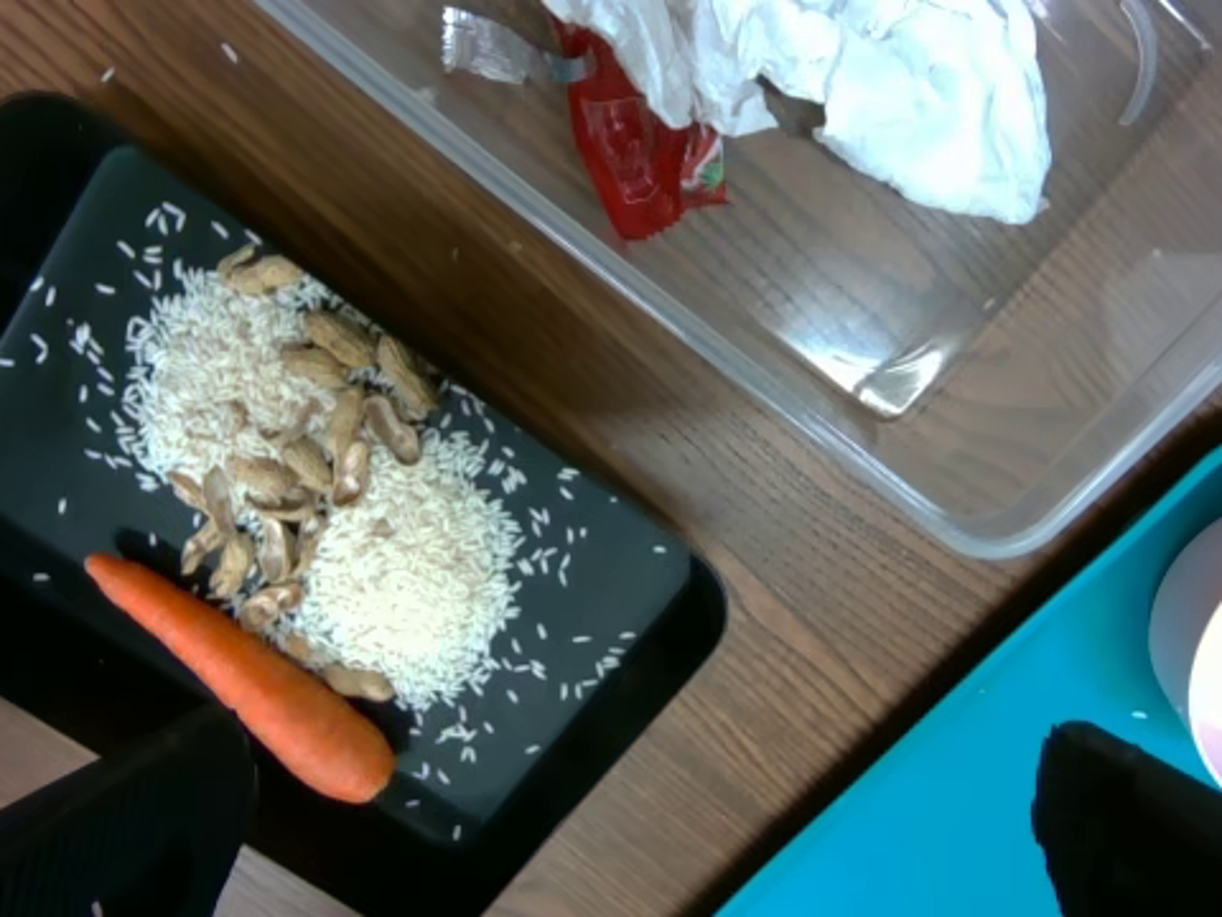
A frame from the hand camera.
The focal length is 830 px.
Operator: Is the x-value of the red wrapper larger than that of the carrot in the image?
Robot: yes
Operator: Gust hitting the carrot on its outward-facing side: would it move right or left in the photo?
Robot: right
